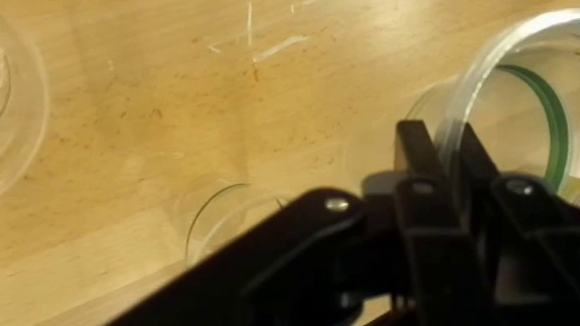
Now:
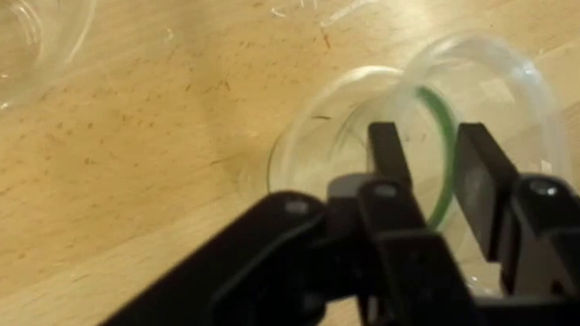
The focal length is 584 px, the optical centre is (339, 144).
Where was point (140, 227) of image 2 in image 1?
[71, 232]
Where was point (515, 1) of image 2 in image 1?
[433, 43]
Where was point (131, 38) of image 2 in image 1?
[73, 69]
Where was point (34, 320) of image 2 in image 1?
out of view
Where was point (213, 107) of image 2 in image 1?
[145, 132]
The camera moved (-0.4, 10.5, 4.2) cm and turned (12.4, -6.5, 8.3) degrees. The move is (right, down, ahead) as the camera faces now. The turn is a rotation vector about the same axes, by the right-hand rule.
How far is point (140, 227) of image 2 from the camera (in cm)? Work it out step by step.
Same point in image 1: (71, 232)
Lens distortion: small
Without the rotation = (71, 232) rotated by (-12.4, 6.5, -8.3) degrees = (158, 395)
Disparity in y = 395 - 227 = 168 px
Pixels from centre = 395 - 144 = 251 px
Depth = (focal length * move down - pixels from centre * move ahead) / disparity = (584 * 10.5 - 251 * 4.2) / 168 = (6132 - 1054.2) / 168 = 5077.8 / 168 = 30.2 cm
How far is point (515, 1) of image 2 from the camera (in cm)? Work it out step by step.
Same point in image 1: (433, 43)
Lens distortion: small
Without the rotation = (433, 43) rotated by (-12.4, 6.5, -8.3) degrees = (494, 152)
Disparity in y = 152 - 1 = 151 px
Pixels from centre = 152 - 144 = 8 px
Depth = (focal length * move down - pixels from centre * move ahead) / disparity = (584 * 10.5 - 8 * 4.2) / 151 = (6132 - 33.6) / 151 = 6098.4 / 151 = 40.4 cm
